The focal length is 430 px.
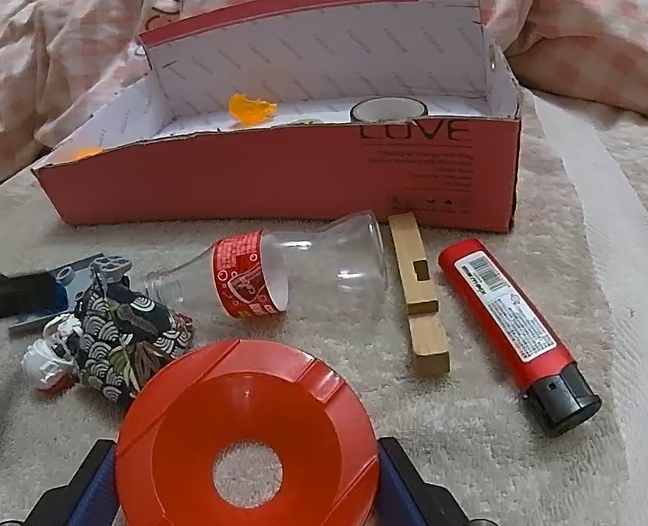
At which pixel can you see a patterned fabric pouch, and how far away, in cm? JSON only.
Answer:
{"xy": [127, 339], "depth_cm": 12.8}

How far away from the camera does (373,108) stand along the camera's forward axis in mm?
257

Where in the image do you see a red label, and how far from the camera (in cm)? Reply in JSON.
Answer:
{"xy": [249, 275], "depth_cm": 14.6}

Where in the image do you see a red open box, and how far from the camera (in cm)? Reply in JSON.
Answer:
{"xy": [289, 177], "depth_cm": 19.1}

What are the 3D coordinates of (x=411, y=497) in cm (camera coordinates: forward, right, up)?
(8.3, 2.1, -5.0)

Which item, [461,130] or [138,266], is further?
[138,266]

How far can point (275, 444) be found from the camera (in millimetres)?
114

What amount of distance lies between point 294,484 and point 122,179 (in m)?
0.19

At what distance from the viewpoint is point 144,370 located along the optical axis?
0.13 meters

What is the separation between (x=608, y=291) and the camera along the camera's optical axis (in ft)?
0.47

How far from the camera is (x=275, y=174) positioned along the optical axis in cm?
19.2

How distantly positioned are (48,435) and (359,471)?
0.12 metres

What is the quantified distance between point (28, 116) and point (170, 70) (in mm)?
203

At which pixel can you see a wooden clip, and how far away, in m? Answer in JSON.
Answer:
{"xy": [421, 293], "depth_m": 0.145}

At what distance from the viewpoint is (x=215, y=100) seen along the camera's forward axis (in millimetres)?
352

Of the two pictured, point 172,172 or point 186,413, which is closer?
point 186,413

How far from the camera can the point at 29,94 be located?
1.221ft

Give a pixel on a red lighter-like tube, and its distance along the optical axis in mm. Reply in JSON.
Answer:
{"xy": [516, 335], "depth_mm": 125}

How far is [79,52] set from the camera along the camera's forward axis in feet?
1.12

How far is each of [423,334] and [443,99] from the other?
223 millimetres

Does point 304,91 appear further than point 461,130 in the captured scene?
Yes

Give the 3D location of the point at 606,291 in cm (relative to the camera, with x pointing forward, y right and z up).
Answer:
(14.3, 11.1, -0.6)
